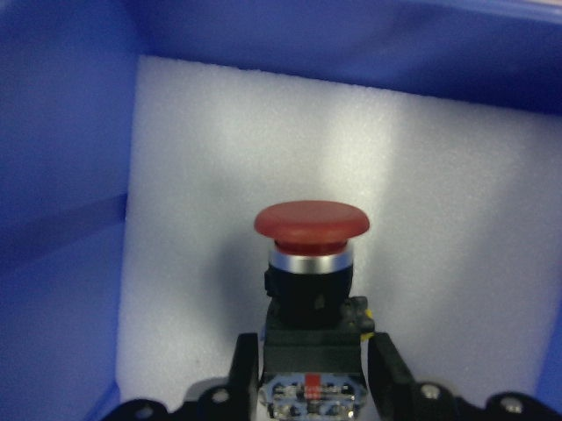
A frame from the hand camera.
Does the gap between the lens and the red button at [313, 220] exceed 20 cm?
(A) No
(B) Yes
A
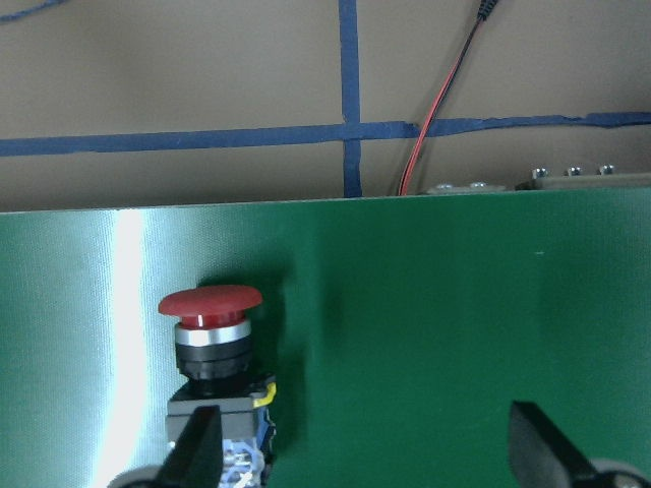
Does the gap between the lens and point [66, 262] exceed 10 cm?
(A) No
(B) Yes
B
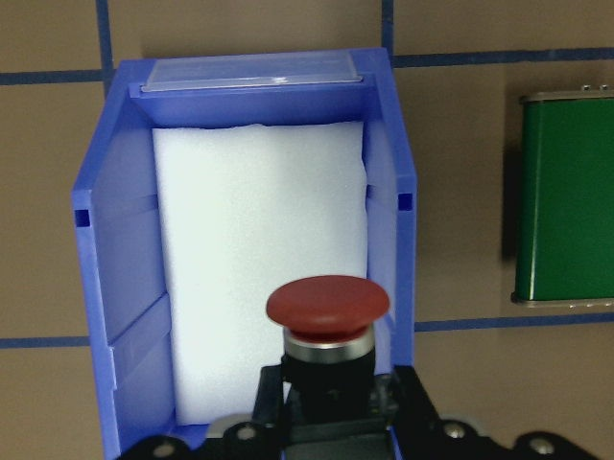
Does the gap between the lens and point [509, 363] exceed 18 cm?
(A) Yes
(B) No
A
